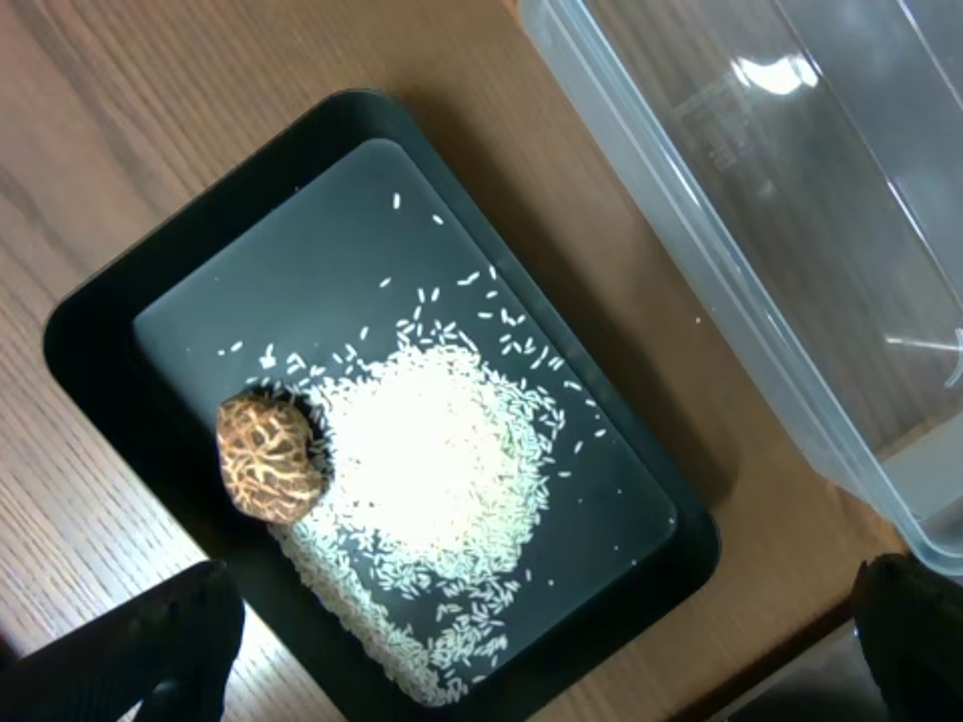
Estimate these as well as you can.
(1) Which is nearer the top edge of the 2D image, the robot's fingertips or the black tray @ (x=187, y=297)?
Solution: The black tray @ (x=187, y=297) is closer to the top edge than the robot's fingertips.
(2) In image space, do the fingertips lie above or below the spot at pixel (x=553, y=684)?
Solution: The fingertips appear above the spot at pixel (x=553, y=684) in the frame.
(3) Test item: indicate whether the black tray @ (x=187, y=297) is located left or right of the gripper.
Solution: Left, judging by the image.
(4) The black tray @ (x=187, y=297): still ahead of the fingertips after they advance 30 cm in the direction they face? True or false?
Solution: false
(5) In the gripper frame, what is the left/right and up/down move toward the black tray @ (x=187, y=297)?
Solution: Go 17.5 cm left and 3.7 cm down.
